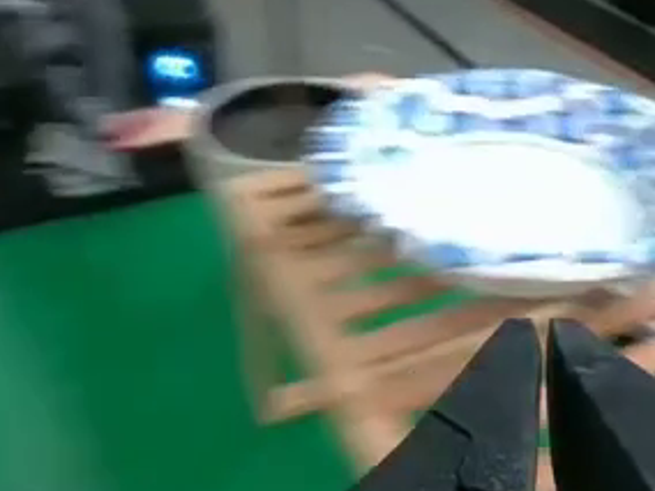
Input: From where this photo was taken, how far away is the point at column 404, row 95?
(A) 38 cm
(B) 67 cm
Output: A
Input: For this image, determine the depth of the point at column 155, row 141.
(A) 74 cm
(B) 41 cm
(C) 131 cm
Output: A
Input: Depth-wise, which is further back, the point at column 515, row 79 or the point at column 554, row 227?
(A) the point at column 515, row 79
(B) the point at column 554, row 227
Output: A
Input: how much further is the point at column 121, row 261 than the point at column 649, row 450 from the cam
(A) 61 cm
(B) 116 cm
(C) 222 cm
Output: A
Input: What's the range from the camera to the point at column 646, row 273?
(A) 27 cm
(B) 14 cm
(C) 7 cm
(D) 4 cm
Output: A
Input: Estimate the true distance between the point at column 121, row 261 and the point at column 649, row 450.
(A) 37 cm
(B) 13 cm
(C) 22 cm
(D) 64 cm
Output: D
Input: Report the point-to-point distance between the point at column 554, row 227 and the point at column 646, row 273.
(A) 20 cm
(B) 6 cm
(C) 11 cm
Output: B
